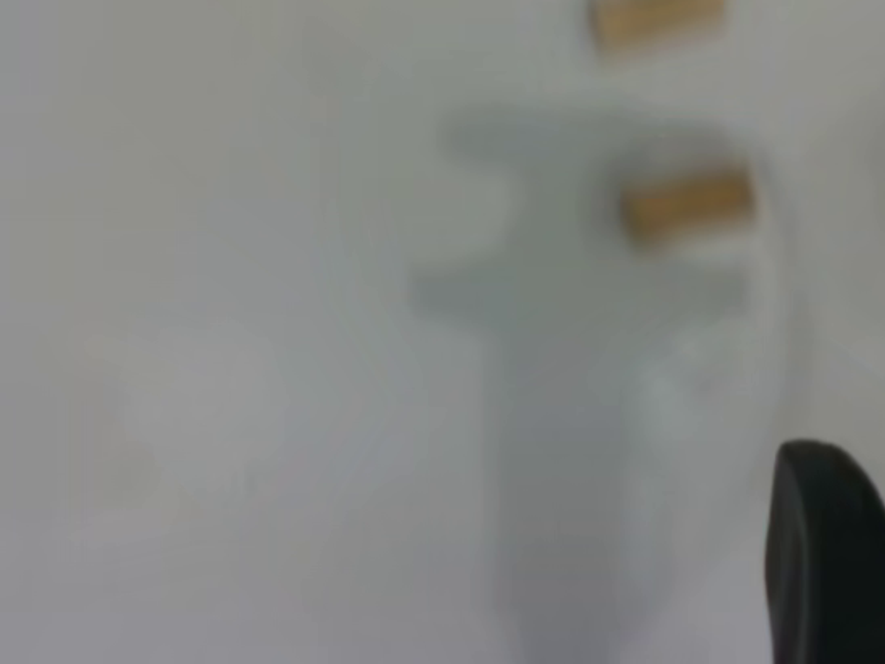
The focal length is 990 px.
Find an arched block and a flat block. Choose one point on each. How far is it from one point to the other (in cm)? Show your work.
Arched block: pixel (685, 202), depth ≈ 47.2 cm
Flat block: pixel (656, 5), depth ≈ 48.2 cm
Offset across the image ≈ 9.7 cm
Depth offset = 48.2 − 47.2 = 1.0 cm
Straight-line distance = √(offset across the image² + depth offset²) = √(9.7² + 1.0²) = 9.8 cm
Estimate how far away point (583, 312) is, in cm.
50.9
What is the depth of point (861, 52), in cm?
48.9
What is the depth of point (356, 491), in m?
0.525
